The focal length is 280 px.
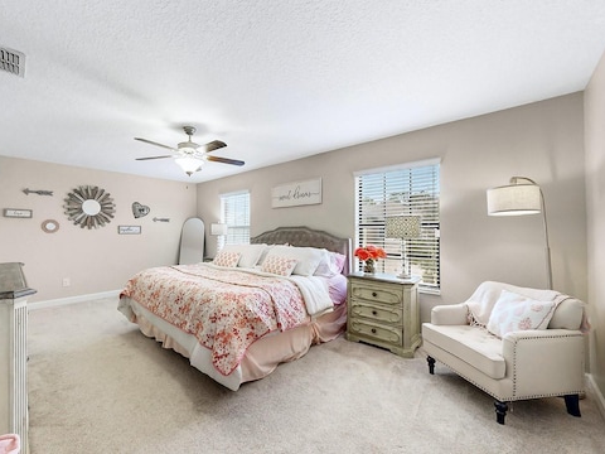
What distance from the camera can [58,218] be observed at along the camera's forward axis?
4305 mm

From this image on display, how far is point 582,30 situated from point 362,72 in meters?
1.28

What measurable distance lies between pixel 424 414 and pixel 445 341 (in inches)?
23.9

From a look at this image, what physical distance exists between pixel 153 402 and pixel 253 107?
2677 mm

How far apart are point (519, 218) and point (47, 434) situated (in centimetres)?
413

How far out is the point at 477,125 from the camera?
3.13 metres

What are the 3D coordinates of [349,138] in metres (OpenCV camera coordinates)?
(0.56, -1.14, 3.68)

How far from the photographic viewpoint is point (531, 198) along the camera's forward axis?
2466 millimetres

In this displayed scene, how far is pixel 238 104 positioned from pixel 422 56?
152 centimetres

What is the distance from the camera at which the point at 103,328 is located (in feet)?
11.0

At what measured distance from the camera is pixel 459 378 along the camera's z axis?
2.60 meters

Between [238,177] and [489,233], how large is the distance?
4125mm

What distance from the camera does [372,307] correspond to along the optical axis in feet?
10.6

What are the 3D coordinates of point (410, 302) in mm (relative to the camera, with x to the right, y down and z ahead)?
(1084, 786, 3085)

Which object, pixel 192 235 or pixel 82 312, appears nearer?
pixel 82 312

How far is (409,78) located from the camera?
7.61 feet

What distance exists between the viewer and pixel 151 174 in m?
5.32

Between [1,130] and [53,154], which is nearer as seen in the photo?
[1,130]

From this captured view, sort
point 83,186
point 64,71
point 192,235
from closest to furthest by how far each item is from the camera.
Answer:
1. point 64,71
2. point 83,186
3. point 192,235

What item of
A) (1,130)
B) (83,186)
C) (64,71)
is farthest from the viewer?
(83,186)

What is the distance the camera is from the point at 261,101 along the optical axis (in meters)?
2.56

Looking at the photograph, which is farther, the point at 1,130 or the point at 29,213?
the point at 29,213

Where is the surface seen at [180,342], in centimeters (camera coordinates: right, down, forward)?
(-118, 110, 252)
